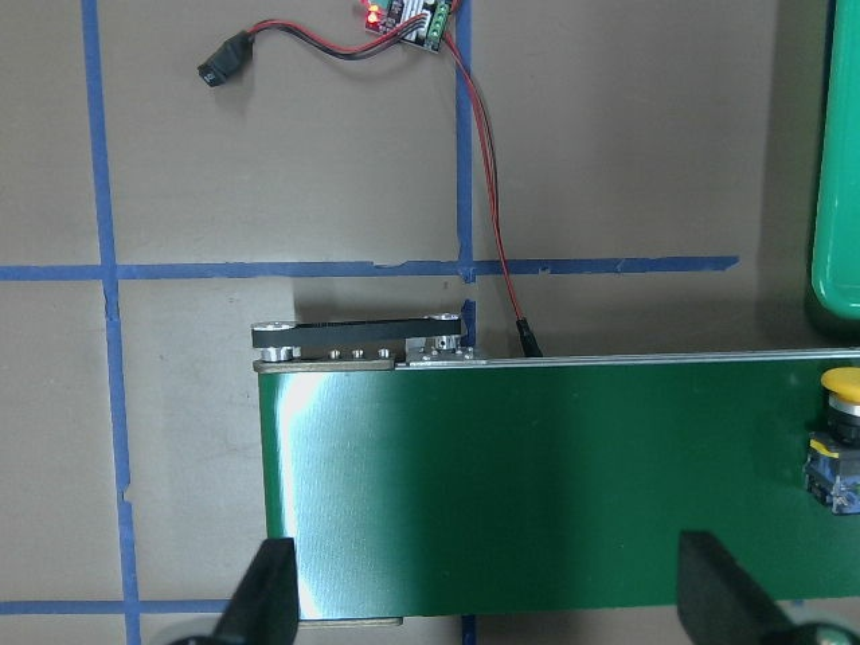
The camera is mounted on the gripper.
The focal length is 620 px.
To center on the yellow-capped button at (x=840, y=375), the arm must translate right.
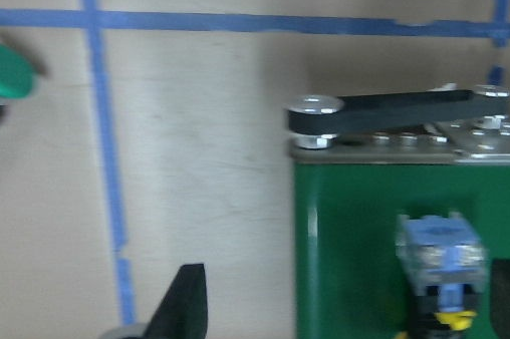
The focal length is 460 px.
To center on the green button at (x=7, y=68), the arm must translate left.
